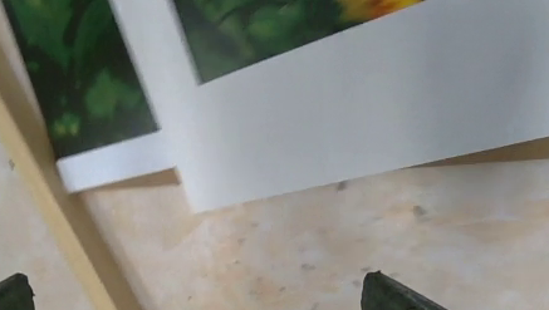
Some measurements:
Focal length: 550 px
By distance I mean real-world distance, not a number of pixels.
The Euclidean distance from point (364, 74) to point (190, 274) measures 12 cm.
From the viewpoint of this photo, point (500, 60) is 17 cm away.
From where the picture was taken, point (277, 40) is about 20 cm away.
